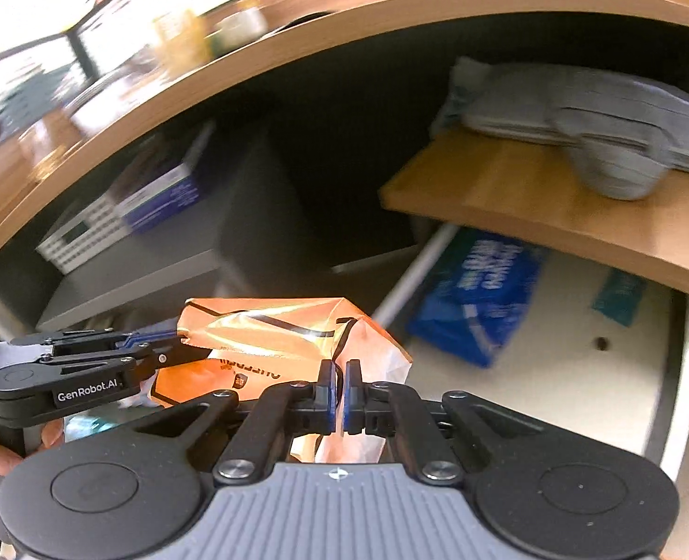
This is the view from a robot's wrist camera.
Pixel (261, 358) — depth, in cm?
Roughly 16.7 cm.
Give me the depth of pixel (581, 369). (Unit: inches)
11.6 in, roughly.
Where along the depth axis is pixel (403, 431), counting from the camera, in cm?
7.1 cm from the camera.
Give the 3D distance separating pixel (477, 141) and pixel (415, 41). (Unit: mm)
~477 mm
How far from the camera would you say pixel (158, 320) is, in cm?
Estimated at 50.6 cm.
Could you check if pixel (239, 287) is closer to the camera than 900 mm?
Yes.
